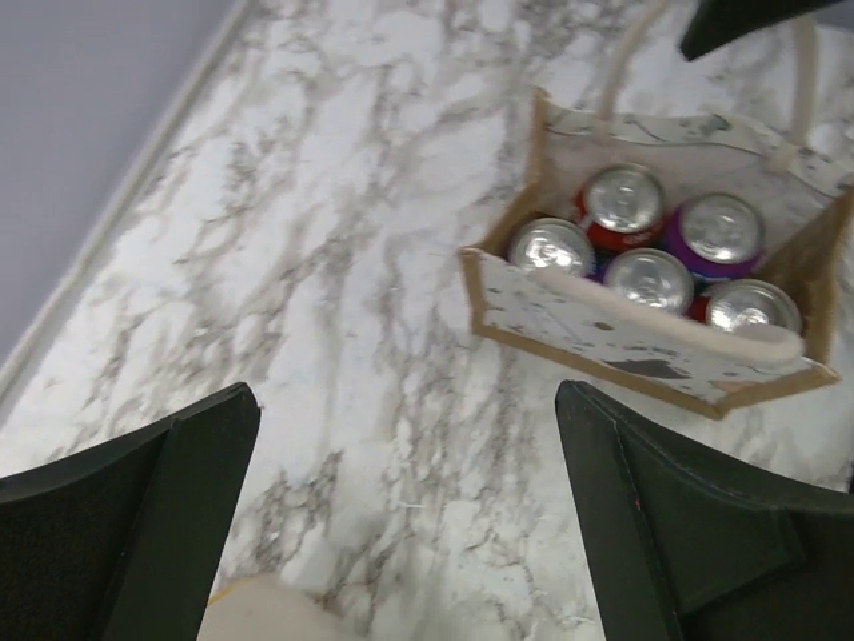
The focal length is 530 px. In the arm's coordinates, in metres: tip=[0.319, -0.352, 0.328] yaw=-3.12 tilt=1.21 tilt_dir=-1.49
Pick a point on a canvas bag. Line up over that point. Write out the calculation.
Canvas bag: at (553, 314)
Where the gripper would land: (475, 468)
Offset right in the image ≈ 0.063 m
Offset up in the image ≈ 0.092 m
Image right, in the arm's axes = (cos(yaw), sin(yaw)) = (cos(-3.12), sin(-3.12)) = (-1.000, -0.022)
Image up, in the arm's axes = (-sin(yaw), cos(yaw)) = (0.022, -1.000)
Move = offset right × image right + offset up × image up = 0.063 × (-1.000, -0.022) + 0.092 × (0.022, -1.000) = (-0.061, -0.093) m
Goal = tip + move = (0.319, -0.352) + (-0.061, -0.093) = (0.258, -0.445) m
Length of the move = √((-0.061)² + (-0.093)²) = 0.111 m
Lined up already (within 0.02 m)? 0.111 ≥ 0.02, so no
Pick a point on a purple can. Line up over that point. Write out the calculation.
Purple can: at (715, 233)
Where the gripper would land: (475, 468)
Offset right in the image ≈ 0.173 m
Offset up in the image ≈ 0.139 m
Image right, in the arm's axes = (cos(yaw), sin(yaw)) = (cos(-3.12), sin(-3.12)) = (-1.000, -0.022)
Image up, in the arm's axes = (-sin(yaw), cos(yaw)) = (0.022, -1.000)
Move = offset right × image right + offset up × image up = 0.173 × (-1.000, -0.022) + 0.139 × (0.022, -1.000) = (-0.170, -0.143) m
Goal = tip + move = (0.319, -0.352) + (-0.170, -0.143) = (0.149, -0.495) m
Length of the move = √((-0.170)² + (-0.143)²) = 0.222 m
Lined up already (within 0.02 m)? 0.222 ≥ 0.02, so no
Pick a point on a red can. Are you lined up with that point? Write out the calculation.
Red can: at (621, 200)
Where the gripper would land: (475, 468)
Offset right in the image ≈ 0.115 m
Offset up in the image ≈ 0.168 m
Image right, in the arm's axes = (cos(yaw), sin(yaw)) = (cos(-3.12), sin(-3.12)) = (-1.000, -0.022)
Image up, in the arm's axes = (-sin(yaw), cos(yaw)) = (0.022, -1.000)
Move = offset right × image right + offset up × image up = 0.115 × (-1.000, -0.022) + 0.168 × (0.022, -1.000) = (-0.111, -0.171) m
Goal = tip + move = (0.319, -0.352) + (-0.111, -0.171) = (0.208, -0.523) m
Length of the move = √((-0.111)² + (-0.171)²) = 0.204 m
Lined up (within 0.02 m)? 0.204 ≥ 0.02, so no
